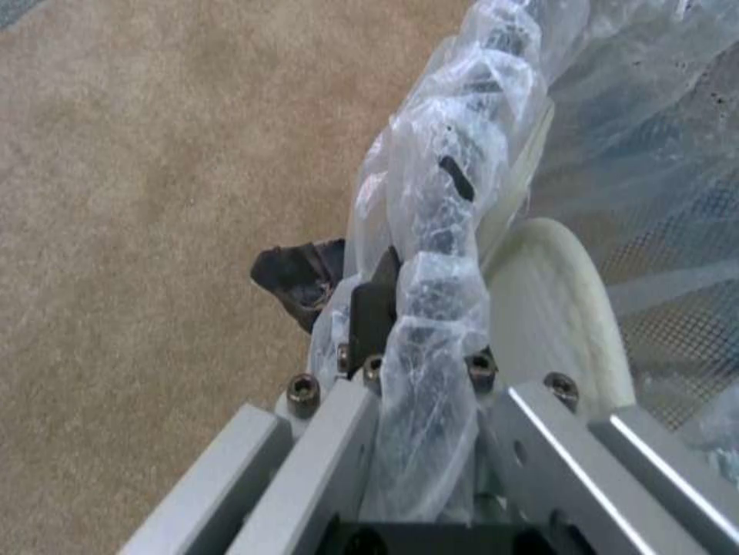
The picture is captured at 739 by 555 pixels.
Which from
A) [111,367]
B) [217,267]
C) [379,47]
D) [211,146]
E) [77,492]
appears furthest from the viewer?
[379,47]

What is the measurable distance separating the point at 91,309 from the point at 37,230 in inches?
3.62

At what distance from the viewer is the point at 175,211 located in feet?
1.372

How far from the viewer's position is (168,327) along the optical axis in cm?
37.1

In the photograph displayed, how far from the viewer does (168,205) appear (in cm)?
41.9

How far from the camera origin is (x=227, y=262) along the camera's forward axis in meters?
0.410

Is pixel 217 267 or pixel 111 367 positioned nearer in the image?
pixel 111 367

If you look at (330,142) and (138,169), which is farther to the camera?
(330,142)

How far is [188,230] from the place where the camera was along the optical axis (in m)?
0.413

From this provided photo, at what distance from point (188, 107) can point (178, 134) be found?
0.035 meters

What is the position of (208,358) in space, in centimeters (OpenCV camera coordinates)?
(-15.8, 5.8, 36.9)

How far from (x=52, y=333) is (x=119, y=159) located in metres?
0.163

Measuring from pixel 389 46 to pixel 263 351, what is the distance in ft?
1.401

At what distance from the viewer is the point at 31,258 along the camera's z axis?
367 millimetres

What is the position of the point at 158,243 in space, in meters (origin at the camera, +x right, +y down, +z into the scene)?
(-0.225, -0.029, 0.400)

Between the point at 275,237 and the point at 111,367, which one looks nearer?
the point at 111,367

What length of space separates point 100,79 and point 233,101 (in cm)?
15.9

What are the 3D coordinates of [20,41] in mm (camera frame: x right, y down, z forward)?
(-429, -221, 458)

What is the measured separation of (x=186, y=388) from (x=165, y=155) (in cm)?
21.8

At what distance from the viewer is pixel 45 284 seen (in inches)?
14.19

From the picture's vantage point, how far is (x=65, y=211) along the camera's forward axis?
1.285 ft

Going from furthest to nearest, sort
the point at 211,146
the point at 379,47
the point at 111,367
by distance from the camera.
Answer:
1. the point at 379,47
2. the point at 211,146
3. the point at 111,367

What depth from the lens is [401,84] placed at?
57.5 cm
